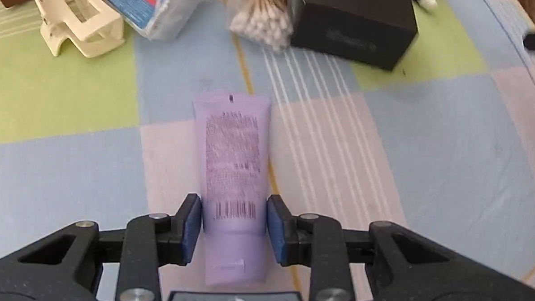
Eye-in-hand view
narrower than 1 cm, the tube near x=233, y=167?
No
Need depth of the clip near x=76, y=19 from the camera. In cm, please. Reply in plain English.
About 19.6 cm.
